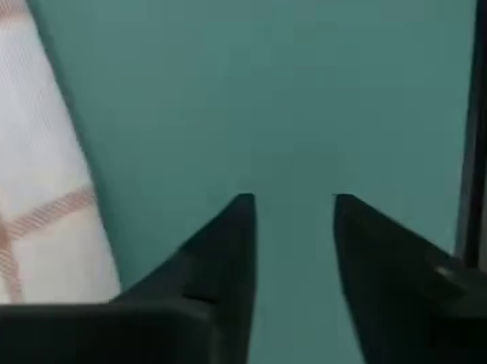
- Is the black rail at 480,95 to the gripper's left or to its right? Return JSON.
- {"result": "right"}
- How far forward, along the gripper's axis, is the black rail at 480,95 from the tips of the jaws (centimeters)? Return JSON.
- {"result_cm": 7.0}
